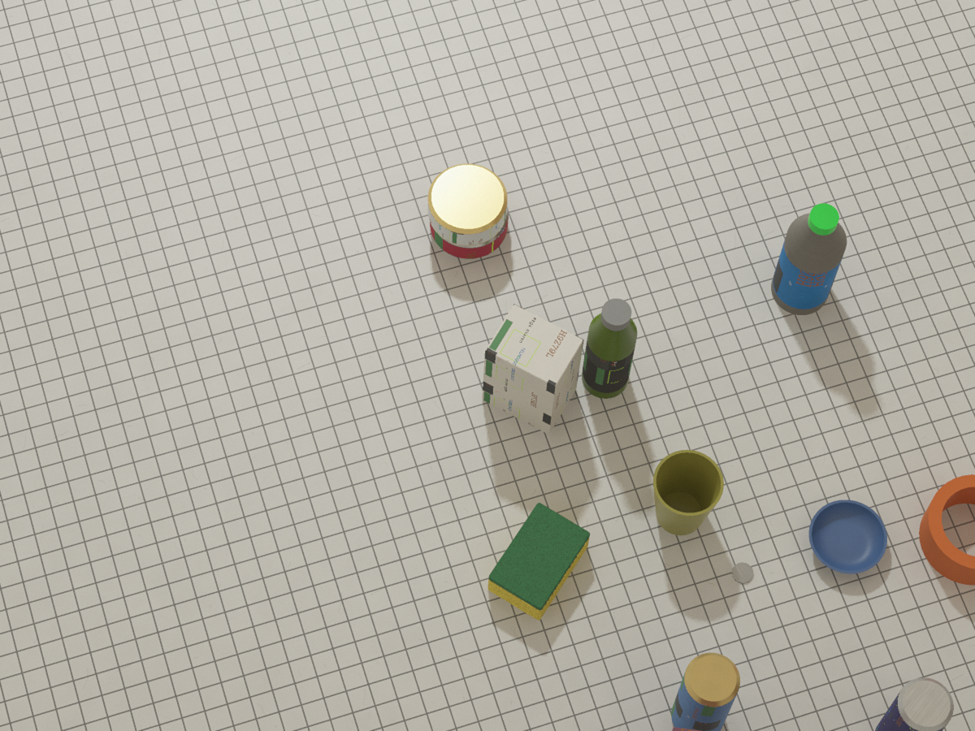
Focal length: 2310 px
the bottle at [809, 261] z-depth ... 2.38 m
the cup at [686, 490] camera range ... 2.39 m
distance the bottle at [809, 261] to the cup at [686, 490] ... 0.27 m
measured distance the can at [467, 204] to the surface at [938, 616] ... 0.65 m
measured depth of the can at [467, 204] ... 2.45 m
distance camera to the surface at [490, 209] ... 2.45 m
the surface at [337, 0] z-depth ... 2.64 m
